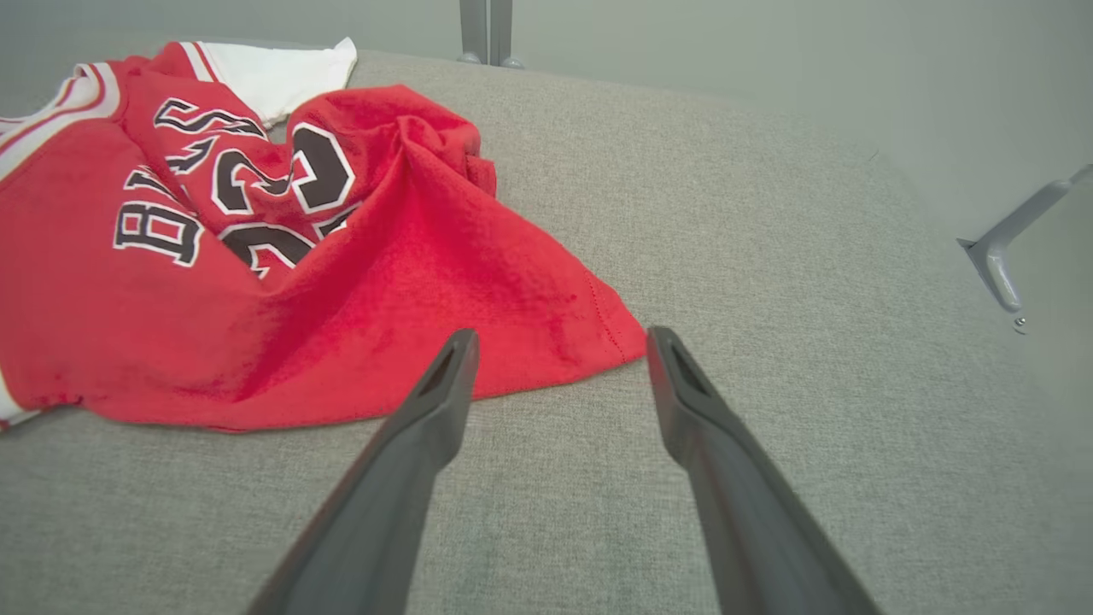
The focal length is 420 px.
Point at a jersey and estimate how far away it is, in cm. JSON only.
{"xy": [300, 299], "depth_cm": 18.6}
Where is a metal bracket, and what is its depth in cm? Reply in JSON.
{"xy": [999, 256], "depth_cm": 77.2}
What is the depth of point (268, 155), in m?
0.23
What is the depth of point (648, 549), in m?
0.18
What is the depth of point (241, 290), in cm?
17.6
